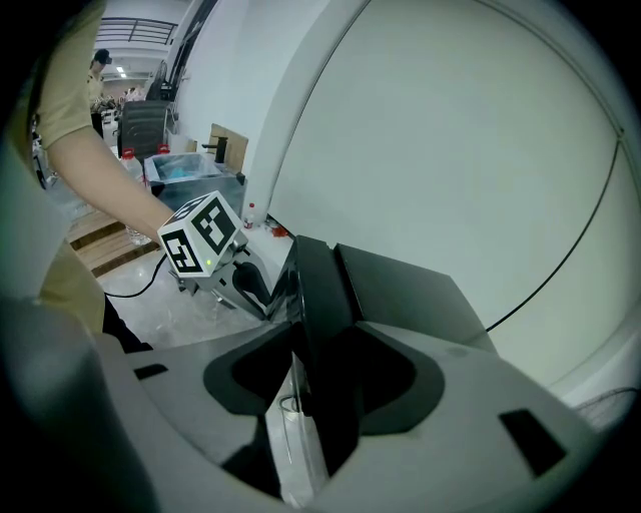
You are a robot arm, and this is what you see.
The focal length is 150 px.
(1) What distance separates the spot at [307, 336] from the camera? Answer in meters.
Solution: 0.10 meters.
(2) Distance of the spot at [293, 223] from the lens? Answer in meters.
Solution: 1.06 meters.
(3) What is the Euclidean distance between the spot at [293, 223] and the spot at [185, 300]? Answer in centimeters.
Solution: 100 centimeters.
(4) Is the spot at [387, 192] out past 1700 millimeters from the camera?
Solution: No.
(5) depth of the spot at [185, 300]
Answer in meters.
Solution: 0.87 meters.
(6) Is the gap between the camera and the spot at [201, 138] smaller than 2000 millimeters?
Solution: Yes.
